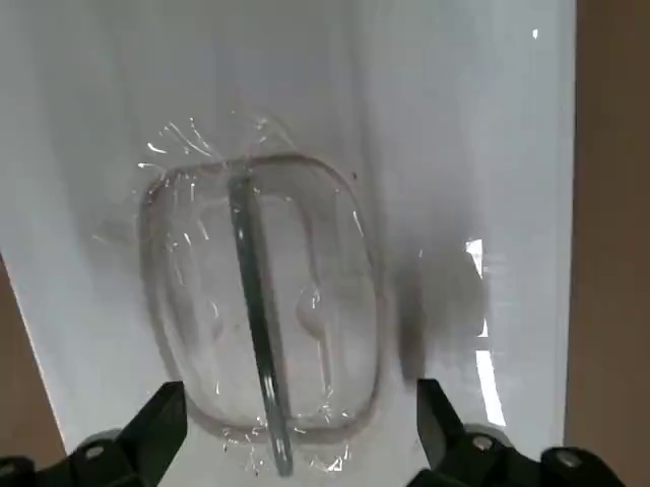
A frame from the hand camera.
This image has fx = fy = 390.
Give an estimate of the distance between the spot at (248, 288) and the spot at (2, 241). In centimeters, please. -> Roughly 12 centimeters in a straight line.
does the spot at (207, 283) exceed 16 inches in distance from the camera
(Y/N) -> N.
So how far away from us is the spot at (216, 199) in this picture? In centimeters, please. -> I'd say 16 centimeters.
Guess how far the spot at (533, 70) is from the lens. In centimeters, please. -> That's 13 centimeters.
